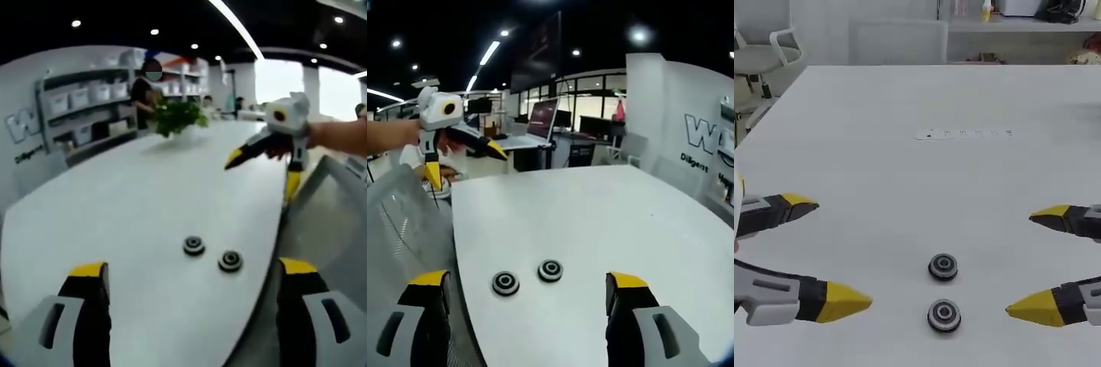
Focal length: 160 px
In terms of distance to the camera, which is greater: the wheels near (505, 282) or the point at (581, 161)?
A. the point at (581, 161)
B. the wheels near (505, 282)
A. the point at (581, 161)
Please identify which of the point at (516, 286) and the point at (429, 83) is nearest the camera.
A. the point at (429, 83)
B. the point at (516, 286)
B. the point at (516, 286)
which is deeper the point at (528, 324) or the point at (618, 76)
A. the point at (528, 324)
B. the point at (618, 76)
B. the point at (618, 76)
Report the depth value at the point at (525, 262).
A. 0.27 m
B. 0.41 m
A. 0.27 m
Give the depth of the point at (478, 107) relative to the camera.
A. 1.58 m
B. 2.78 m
B. 2.78 m
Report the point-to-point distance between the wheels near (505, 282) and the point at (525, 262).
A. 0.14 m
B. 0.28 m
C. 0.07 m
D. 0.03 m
C. 0.07 m
